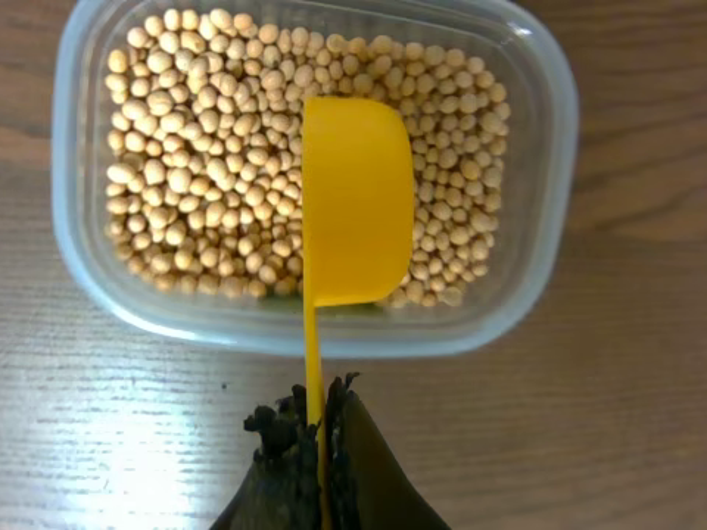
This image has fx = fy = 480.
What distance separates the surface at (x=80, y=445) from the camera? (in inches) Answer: The camera is 8.4in from the surface at (x=80, y=445).
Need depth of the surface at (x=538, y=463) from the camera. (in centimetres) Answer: Approximately 27.1cm.
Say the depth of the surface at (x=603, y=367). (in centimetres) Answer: The depth is 26.9cm.
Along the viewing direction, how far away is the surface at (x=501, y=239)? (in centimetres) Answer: I'd say 17.8cm.
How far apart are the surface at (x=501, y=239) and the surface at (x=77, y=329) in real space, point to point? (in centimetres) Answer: It's about 18.4cm.
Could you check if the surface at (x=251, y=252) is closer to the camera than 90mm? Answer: No.
